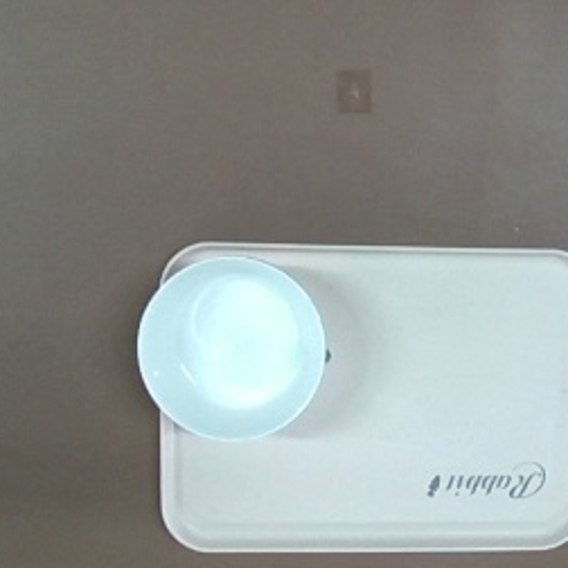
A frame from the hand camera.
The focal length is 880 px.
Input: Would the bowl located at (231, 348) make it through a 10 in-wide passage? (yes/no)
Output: Yes.
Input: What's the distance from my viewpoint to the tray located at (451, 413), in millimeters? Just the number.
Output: 630
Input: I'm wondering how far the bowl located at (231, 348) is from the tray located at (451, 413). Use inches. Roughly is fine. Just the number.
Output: 6
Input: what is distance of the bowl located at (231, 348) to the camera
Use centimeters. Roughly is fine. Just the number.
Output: 59
